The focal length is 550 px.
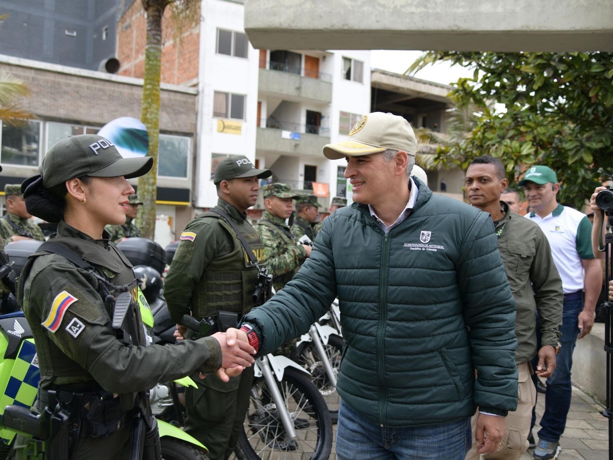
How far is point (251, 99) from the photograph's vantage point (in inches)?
1071

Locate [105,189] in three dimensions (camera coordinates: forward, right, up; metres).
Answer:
(2.25, -0.83, 0.17)

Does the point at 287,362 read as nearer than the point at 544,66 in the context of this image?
Yes

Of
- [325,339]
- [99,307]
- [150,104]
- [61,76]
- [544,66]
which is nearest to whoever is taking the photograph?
[99,307]

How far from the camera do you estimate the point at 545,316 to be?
3438mm

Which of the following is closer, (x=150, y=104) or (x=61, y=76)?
(x=150, y=104)

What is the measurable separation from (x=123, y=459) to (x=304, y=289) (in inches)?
41.9

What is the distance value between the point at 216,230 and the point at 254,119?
956 inches

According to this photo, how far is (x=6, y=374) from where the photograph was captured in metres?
2.69

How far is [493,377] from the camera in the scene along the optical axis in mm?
2225

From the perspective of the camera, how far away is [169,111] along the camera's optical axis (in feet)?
81.1

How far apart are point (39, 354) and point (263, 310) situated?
0.94 meters

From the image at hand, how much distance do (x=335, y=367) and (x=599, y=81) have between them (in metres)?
4.80

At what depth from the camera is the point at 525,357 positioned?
331 cm

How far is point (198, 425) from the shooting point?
11.3ft

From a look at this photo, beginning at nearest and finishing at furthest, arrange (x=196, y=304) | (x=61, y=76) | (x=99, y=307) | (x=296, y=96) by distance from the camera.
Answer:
1. (x=99, y=307)
2. (x=196, y=304)
3. (x=61, y=76)
4. (x=296, y=96)

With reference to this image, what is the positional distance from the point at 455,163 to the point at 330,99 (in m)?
22.0

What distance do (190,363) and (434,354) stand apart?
991mm

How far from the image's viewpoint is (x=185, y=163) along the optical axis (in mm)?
25238

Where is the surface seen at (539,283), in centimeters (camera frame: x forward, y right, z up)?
(347, 147, -34)

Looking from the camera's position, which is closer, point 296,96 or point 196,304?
point 196,304

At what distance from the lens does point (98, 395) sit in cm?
216

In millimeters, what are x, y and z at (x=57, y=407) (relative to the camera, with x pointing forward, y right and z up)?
(2072, -949, -676)
